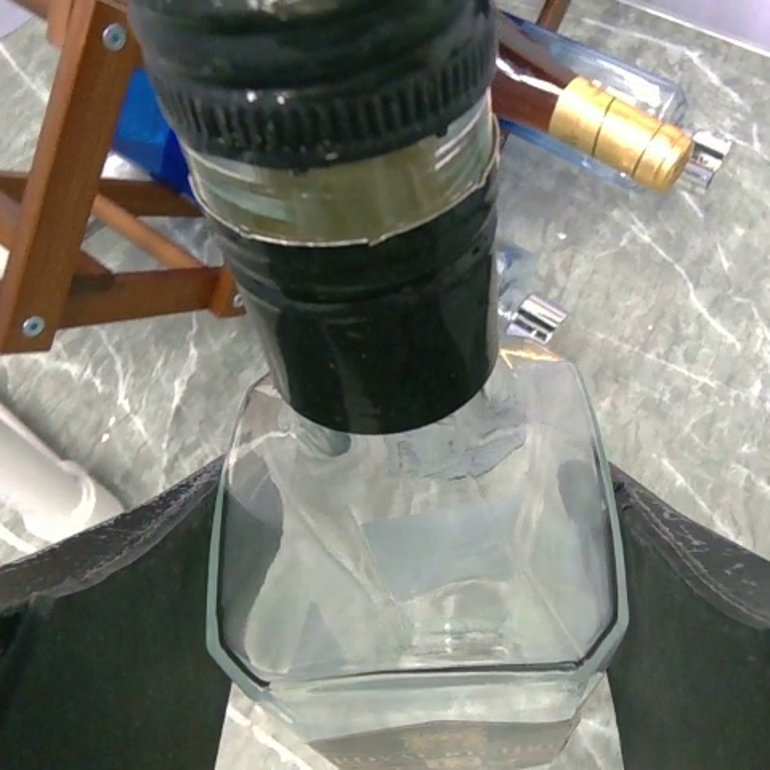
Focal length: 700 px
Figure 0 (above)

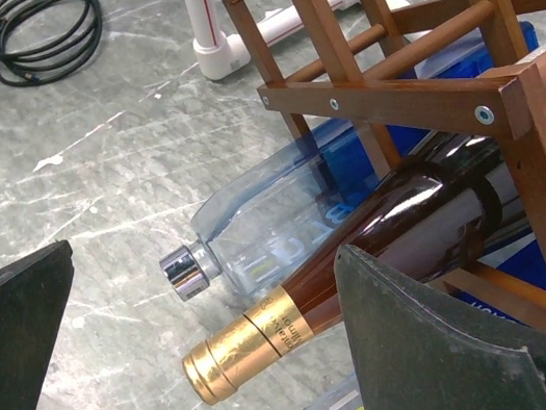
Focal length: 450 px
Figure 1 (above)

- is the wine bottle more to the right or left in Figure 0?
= right
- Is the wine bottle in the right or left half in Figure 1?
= right
